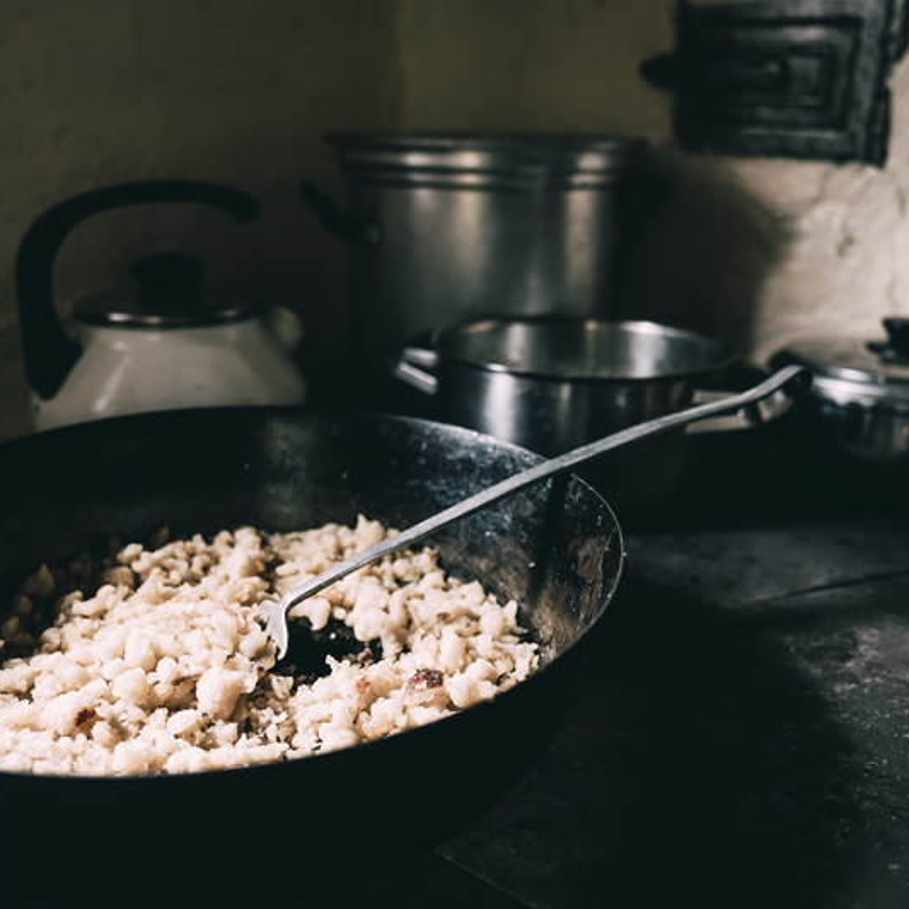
(1) how long is the cooking pot seen at 578,391 actually, not in the image
I need it in cm.
Solution: about 23.2 cm
(2) Quick one: is the white enamel kettle seen at 147,324 under 28 cm wide? True or false?
Solution: true
(3) From the camera's point of view, which is nearer: the white enamel kettle seen at 147,324 or the metal spoon seen at 534,474?
Solution: the metal spoon
